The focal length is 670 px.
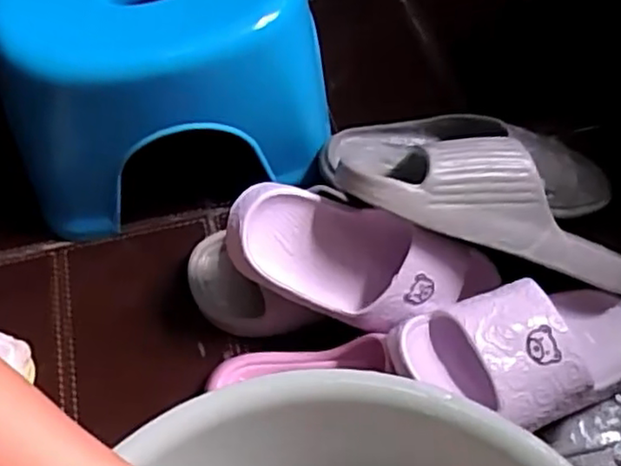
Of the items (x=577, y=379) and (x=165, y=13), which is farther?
(x=165, y=13)

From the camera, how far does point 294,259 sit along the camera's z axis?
0.541 meters

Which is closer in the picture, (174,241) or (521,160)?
(521,160)

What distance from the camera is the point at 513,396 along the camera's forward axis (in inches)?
18.79

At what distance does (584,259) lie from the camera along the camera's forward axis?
0.541 m

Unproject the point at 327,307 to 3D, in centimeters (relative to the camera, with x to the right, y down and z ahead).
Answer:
(1.3, 6.0, 54.7)

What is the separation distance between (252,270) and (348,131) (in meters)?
0.215

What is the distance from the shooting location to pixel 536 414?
0.496 meters

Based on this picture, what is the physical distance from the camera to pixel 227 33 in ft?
1.792

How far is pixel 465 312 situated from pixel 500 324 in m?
0.026

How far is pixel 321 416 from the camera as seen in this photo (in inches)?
17.27

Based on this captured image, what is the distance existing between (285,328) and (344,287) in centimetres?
7.8

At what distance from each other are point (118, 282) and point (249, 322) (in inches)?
6.07

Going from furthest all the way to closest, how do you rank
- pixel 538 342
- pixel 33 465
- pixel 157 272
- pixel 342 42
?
1. pixel 342 42
2. pixel 157 272
3. pixel 538 342
4. pixel 33 465

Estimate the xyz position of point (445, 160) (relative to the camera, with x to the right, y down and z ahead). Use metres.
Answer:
(0.102, -0.056, 0.514)

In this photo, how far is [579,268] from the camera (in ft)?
1.787

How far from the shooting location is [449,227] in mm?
514

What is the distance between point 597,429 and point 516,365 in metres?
0.131

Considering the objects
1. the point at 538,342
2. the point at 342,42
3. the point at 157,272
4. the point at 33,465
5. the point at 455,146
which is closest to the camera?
the point at 33,465

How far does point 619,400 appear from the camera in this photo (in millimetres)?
564

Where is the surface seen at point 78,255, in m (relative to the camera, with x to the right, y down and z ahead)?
(-0.234, 0.022, 0.667)

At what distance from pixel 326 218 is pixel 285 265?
5.1 centimetres

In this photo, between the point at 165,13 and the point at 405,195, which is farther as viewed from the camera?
the point at 165,13
